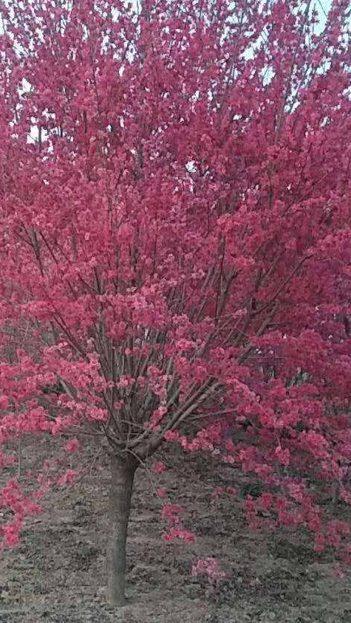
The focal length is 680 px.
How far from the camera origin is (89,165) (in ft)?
12.6

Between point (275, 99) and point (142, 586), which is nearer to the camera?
point (275, 99)

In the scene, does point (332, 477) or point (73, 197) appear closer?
point (73, 197)

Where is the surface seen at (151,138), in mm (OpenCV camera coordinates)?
(-134, -951, 3867)

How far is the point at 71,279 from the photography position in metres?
3.51

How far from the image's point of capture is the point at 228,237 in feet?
11.0

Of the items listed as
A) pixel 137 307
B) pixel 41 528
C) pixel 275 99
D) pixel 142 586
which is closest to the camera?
pixel 137 307

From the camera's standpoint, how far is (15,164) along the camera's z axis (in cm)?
371

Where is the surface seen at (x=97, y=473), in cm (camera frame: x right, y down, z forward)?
(-86, 180, 746)

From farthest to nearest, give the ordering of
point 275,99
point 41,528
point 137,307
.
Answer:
point 41,528
point 275,99
point 137,307

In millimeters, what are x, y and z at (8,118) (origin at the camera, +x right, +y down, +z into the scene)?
(-947, -1089, 3987)

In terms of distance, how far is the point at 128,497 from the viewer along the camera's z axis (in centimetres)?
436

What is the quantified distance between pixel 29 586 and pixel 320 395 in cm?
231

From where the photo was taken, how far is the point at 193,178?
3871 mm

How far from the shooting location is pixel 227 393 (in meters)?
3.71

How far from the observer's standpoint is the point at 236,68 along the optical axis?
390 centimetres

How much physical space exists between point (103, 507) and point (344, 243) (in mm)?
4011

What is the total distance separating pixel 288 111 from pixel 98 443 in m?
3.44

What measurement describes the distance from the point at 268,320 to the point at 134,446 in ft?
3.78

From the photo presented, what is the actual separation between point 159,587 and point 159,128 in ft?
9.75

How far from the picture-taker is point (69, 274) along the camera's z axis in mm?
3343

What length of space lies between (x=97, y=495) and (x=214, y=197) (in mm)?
4061

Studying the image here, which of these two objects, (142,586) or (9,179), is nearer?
(9,179)
